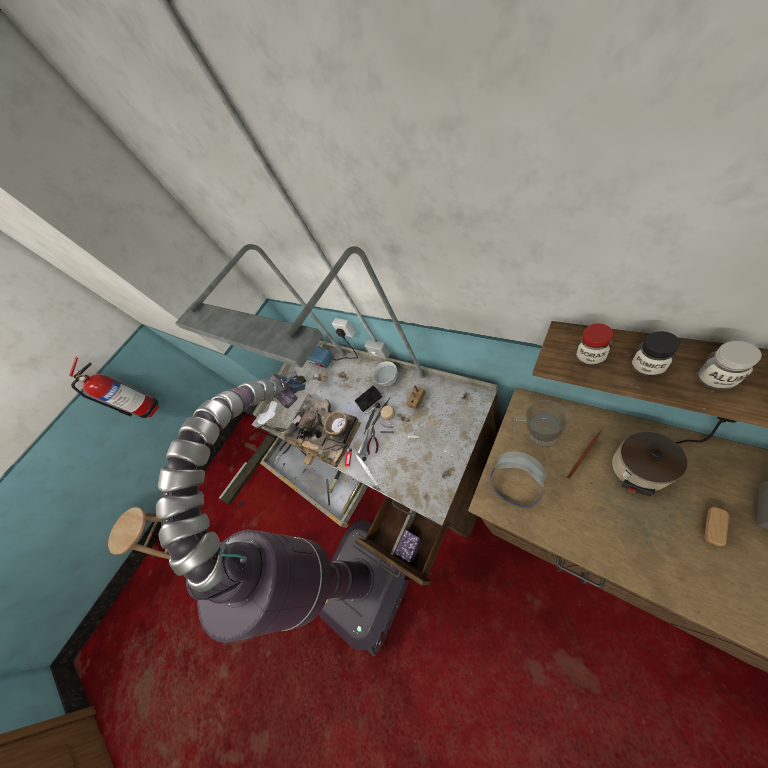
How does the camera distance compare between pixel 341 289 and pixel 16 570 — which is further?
pixel 16 570

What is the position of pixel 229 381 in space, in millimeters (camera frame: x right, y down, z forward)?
(-1336, -22, 2654)

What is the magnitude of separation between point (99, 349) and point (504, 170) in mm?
2423

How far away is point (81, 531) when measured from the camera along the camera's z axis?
6.826 ft

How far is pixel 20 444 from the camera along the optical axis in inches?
68.65

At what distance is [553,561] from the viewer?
132.3 cm

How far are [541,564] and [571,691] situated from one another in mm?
463

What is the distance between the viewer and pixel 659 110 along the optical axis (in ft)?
1.37

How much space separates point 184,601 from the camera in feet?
7.03

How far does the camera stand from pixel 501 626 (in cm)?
147.9

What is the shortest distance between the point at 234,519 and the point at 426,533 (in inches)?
66.94

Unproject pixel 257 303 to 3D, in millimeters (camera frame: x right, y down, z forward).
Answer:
(-663, -422, 1609)

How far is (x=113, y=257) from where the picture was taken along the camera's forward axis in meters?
1.11

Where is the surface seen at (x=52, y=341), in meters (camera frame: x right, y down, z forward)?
(-1.885, -0.242, 1.744)

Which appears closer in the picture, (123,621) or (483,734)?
(483,734)

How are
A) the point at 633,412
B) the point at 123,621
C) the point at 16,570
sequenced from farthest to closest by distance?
the point at 123,621 > the point at 16,570 > the point at 633,412

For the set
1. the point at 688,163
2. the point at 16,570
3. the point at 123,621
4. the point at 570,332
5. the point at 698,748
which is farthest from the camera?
the point at 123,621

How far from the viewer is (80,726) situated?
1878mm

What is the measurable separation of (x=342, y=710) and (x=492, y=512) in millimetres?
1429

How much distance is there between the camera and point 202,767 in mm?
1628

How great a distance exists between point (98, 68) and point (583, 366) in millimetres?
1483

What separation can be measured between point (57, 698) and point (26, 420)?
5.989ft

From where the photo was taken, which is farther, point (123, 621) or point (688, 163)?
point (123, 621)
